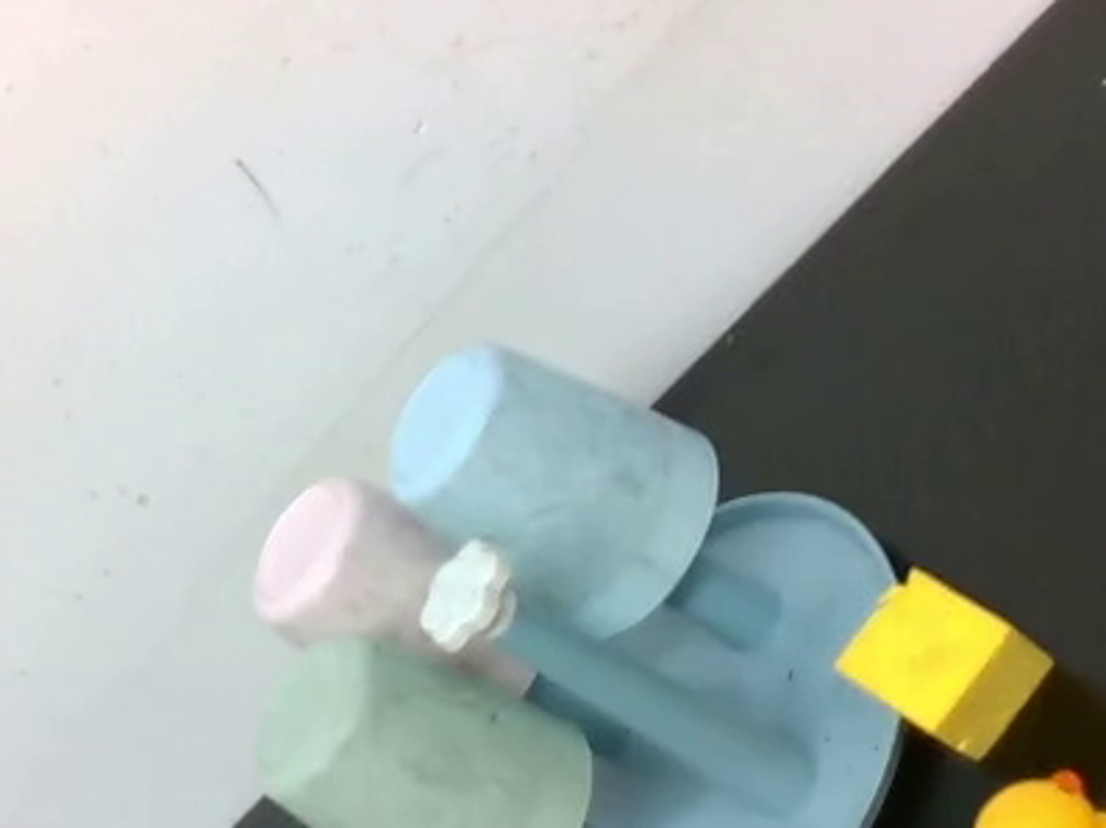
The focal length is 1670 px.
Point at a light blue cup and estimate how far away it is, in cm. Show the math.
Pixel: (593, 490)
Opposite edges: (405, 414), (693, 558)
Apparent size = sqrt((693 - 405)^2 + (558 - 414)^2) = 322 px
Real size: about 8.5 cm
Distance = focal length * real size / apparent size = 1670 * 8.5 / 322 = 44.1 cm
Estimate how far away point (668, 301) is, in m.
0.556
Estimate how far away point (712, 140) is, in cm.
51.9
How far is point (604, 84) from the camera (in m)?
0.505
